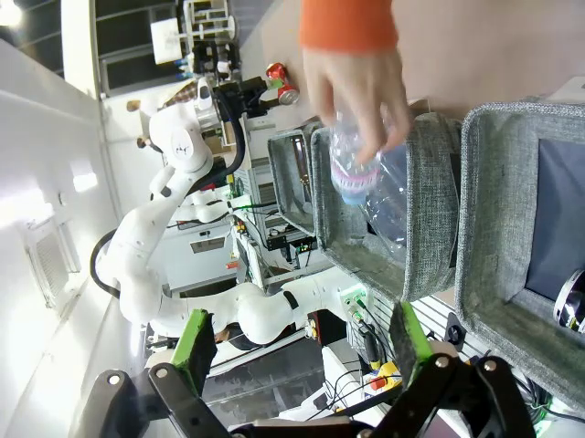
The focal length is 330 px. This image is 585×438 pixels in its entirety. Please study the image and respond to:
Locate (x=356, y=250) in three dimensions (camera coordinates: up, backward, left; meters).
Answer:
(-0.044, -0.569, -0.111)

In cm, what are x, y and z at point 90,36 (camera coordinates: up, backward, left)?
(307.0, -401.5, 329.3)

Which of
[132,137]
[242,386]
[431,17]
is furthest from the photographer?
[132,137]

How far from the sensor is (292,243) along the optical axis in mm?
2367

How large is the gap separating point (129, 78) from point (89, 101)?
807mm

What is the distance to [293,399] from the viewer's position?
3431mm

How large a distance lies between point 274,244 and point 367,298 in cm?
142.1

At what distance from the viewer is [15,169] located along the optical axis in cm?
204.2

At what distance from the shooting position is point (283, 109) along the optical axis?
35.81 inches

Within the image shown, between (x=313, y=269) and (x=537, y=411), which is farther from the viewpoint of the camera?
(x=313, y=269)

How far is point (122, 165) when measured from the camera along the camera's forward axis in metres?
5.054

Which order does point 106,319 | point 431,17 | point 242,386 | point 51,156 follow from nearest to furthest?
1. point 431,17
2. point 51,156
3. point 106,319
4. point 242,386

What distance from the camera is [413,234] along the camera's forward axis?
1.082 ft

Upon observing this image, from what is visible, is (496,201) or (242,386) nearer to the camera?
(496,201)

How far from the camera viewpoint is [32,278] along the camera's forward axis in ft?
6.539

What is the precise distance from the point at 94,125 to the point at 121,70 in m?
1.059

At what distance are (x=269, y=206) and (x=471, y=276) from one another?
186.5 cm

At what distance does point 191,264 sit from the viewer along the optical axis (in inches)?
203.63

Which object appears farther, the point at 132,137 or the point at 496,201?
the point at 132,137

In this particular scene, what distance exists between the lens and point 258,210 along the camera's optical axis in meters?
2.149

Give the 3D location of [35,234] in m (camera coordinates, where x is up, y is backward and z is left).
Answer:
(-0.084, -2.182, 2.165)

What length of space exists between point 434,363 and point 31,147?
350.5 centimetres

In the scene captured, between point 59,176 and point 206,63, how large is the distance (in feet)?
8.764
